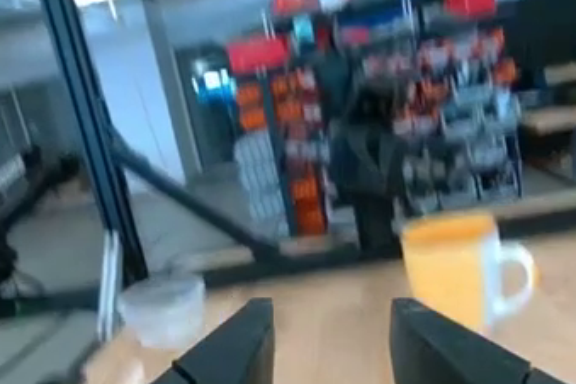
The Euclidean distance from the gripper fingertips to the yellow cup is 0.385 m.
